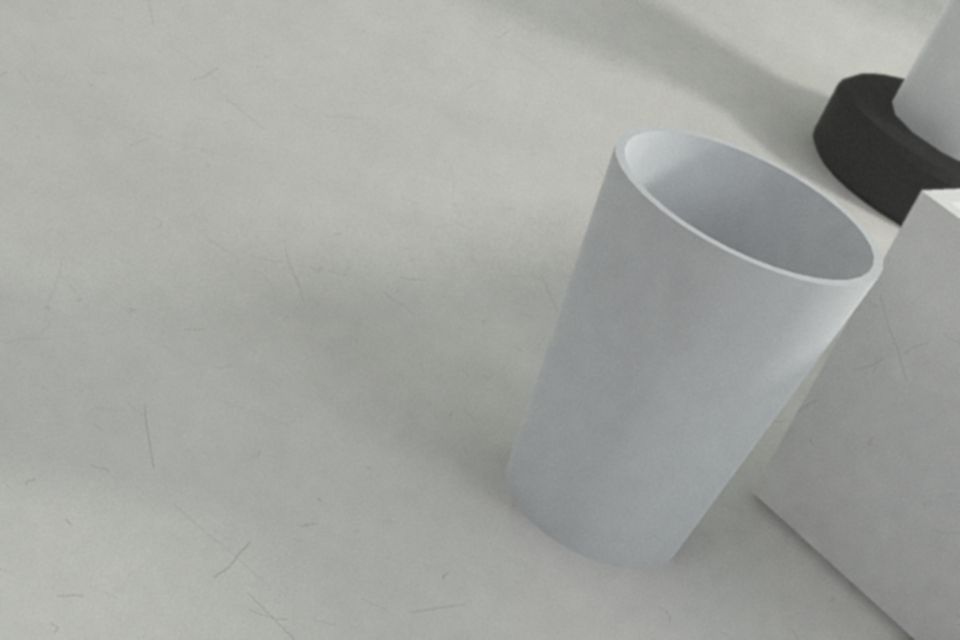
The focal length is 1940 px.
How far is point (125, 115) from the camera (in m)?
0.714
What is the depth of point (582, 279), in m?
0.561
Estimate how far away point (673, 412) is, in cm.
55.1
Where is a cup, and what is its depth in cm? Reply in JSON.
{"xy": [679, 340], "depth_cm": 53.8}
